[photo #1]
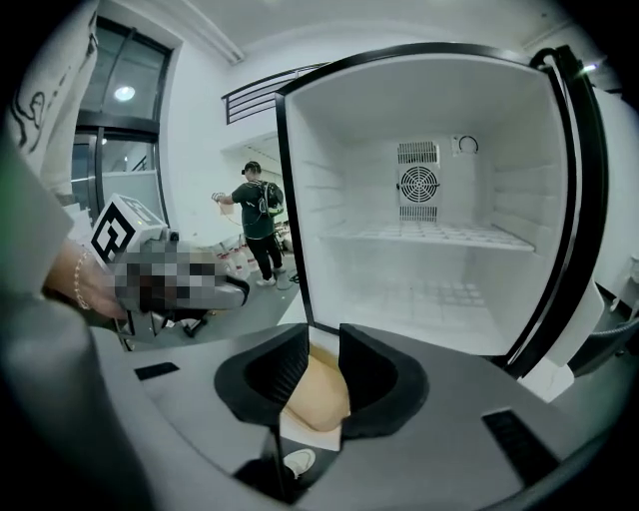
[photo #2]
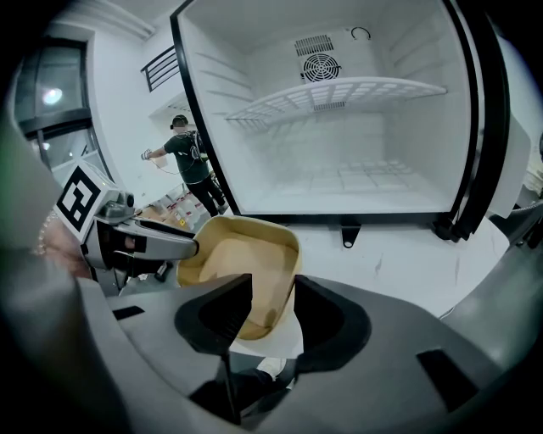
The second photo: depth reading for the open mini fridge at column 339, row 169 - 29.0 centimetres
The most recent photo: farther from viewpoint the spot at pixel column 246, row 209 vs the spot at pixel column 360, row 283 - the spot at pixel column 246, row 209
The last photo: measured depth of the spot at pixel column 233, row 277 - 9.6 centimetres
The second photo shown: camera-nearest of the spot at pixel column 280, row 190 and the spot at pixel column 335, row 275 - the spot at pixel column 335, row 275
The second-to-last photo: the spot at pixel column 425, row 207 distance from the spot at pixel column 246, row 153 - 420.9 centimetres
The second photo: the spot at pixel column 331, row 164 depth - 31.7 centimetres
